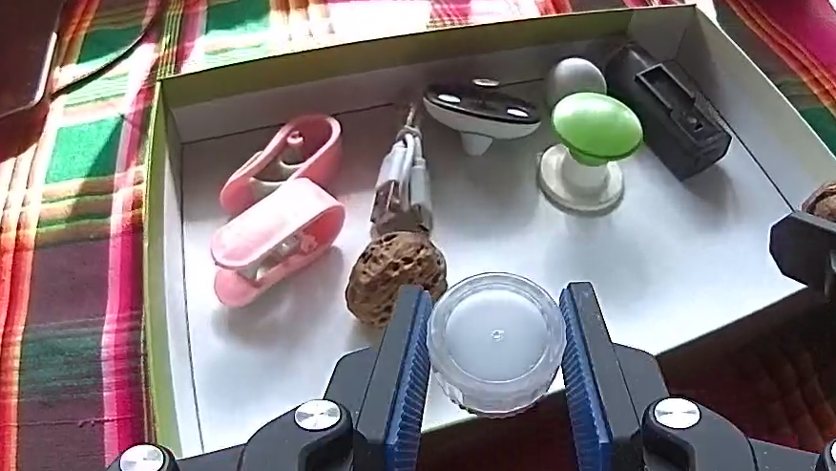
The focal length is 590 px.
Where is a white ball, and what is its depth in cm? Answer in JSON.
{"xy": [569, 77], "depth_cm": 23.6}
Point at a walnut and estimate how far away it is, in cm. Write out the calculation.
Pixel: (399, 259)
Edge pixels: (346, 300), (439, 251)
Apparent size = √((439 - 346)² + (300 - 251)²) = 105 px
Real size ≈ 3.1 cm
Depth = focal length × real size / apparent size = 590 × 3.1 / 105 = 17.4 cm
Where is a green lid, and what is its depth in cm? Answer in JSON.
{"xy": [600, 129], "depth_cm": 20.3}
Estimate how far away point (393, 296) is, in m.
0.159
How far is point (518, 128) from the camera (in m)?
0.216
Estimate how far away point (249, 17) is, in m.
0.282
